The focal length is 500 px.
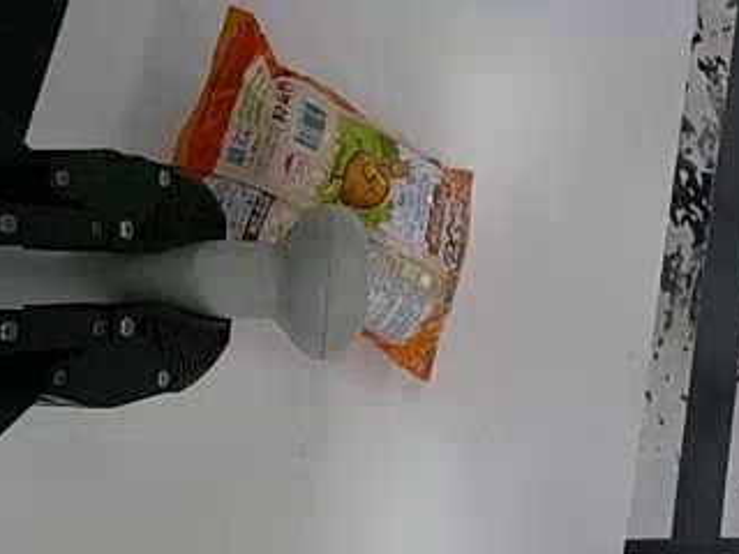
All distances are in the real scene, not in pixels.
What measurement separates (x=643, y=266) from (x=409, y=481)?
1.155 feet

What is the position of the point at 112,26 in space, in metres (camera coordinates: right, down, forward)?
(-0.151, -0.148, 0.296)

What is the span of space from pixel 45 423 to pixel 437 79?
1.229 ft

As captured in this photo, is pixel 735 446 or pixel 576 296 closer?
pixel 576 296

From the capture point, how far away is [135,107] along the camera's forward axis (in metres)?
0.301

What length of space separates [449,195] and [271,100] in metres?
0.144

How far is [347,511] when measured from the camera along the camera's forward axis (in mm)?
378

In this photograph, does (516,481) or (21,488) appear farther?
(516,481)

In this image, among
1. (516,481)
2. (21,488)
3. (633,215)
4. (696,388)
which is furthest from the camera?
(696,388)

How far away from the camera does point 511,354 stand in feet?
1.494

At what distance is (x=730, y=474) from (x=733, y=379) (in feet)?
1.240

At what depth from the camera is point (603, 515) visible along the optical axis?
0.509 meters

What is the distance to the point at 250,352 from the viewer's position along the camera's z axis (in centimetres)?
34.5

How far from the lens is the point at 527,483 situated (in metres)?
0.462

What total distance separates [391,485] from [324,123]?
0.913ft

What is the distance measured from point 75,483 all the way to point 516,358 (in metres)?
0.350

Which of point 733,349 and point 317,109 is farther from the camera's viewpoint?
point 733,349

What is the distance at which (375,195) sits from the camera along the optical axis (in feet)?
1.044

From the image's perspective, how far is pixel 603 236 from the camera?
0.515 meters

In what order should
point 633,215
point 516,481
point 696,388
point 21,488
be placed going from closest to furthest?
point 21,488 → point 516,481 → point 633,215 → point 696,388

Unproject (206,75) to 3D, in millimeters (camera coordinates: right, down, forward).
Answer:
(-104, -130, 322)

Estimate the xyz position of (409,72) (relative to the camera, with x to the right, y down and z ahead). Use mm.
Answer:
(33, -168, 410)

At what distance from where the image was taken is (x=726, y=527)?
193.8 centimetres
